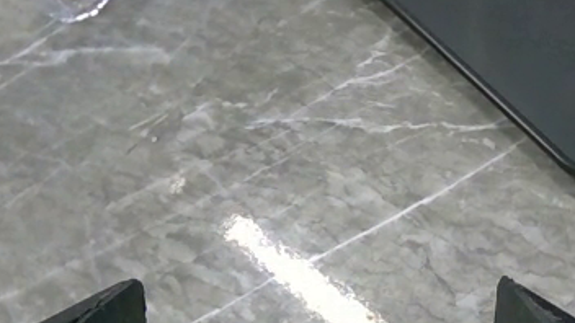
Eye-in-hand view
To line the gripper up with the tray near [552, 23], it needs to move 5.9 inches right.
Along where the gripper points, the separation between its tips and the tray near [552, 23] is 12.1 inches.
